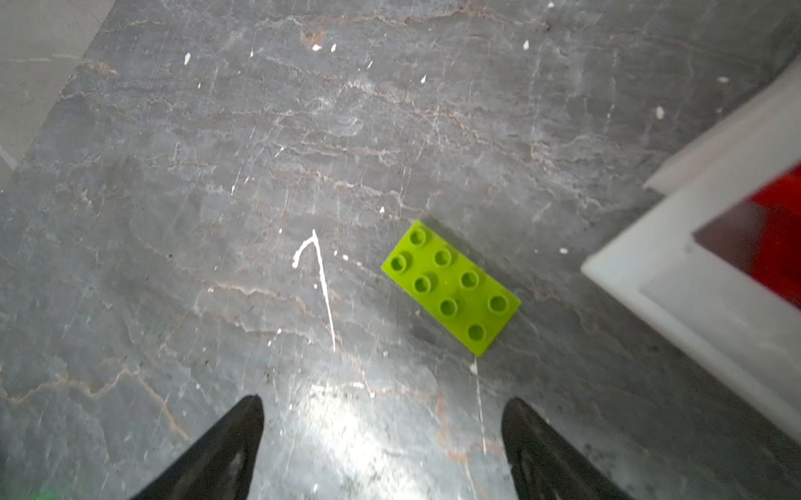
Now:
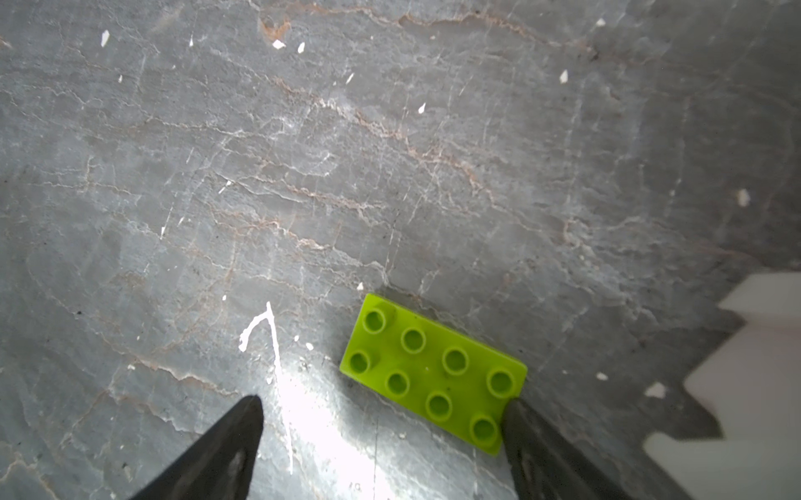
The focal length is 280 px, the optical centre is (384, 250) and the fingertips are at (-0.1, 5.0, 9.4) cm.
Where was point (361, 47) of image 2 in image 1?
[377, 42]
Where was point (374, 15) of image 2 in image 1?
[386, 19]
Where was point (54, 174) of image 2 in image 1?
[150, 159]
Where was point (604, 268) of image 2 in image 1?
[561, 174]
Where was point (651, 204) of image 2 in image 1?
[593, 125]
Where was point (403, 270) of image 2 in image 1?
[413, 194]
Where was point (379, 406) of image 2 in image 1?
[398, 293]
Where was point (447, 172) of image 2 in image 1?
[444, 121]
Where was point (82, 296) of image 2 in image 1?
[172, 243]
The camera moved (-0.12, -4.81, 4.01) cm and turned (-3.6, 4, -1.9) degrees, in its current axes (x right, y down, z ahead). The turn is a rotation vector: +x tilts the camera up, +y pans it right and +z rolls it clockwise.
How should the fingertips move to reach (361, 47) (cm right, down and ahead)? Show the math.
Match in image 1: (377, 42)
Lens distortion: small, but non-square pixels can throw off triangulation
Depth ≈ 13.6 cm
Right of the camera ≈ -1.1 cm
Down from the camera ≈ -9.2 cm
From the fingertips = (right, down, depth) - fingertips = (-1.1, -9.2, 13.6) - (-0.1, 5.0, 9.4) = (-1.0, -14.2, 4.2) cm
Between the fingers? no
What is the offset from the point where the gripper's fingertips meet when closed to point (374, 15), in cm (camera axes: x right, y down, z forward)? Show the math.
Match in image 1: (386, 19)
Lens distortion: small, but non-square pixels can throw off triangulation
Depth ≈ 13.6 cm
Right of the camera ≈ -0.4 cm
Down from the camera ≈ -10.7 cm
From the fingertips = (right, down, depth) - fingertips = (-0.4, -10.7, 13.6) - (-0.1, 5.0, 9.4) = (-0.3, -15.7, 4.2) cm
Between the fingers? no
